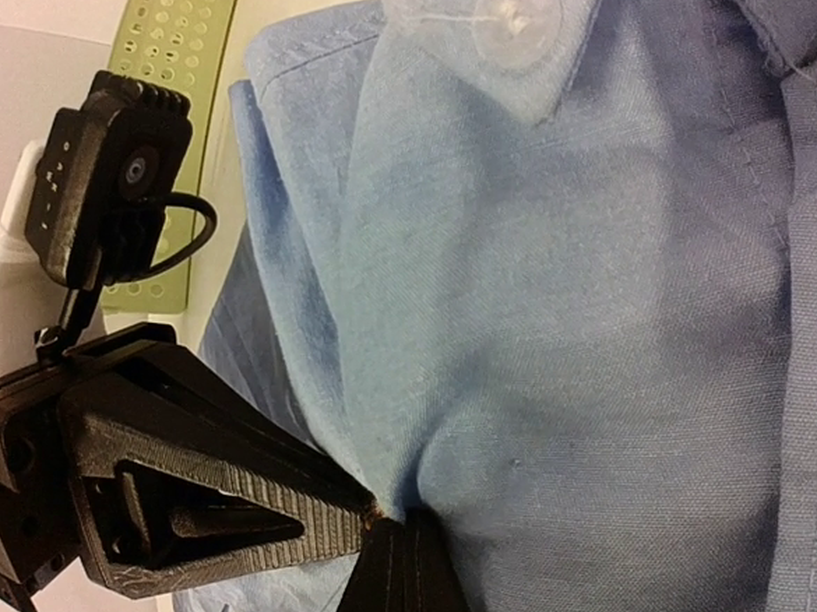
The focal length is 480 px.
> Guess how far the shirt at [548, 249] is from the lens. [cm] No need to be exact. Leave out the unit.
7
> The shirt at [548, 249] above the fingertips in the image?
yep
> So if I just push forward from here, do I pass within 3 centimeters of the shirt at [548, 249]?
nope
